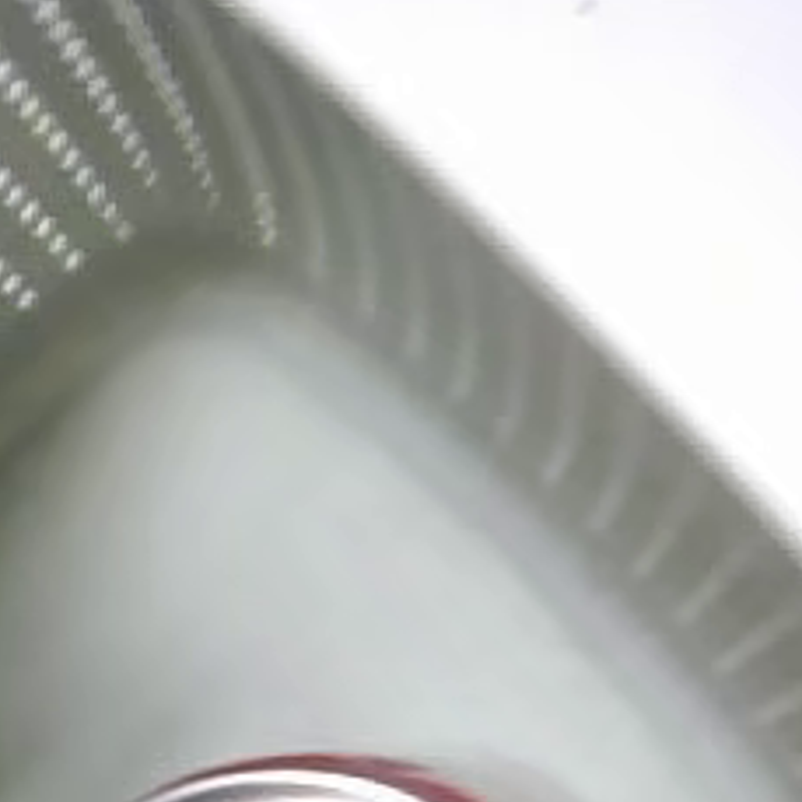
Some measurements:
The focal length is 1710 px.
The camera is 35.3 cm above the work surface.
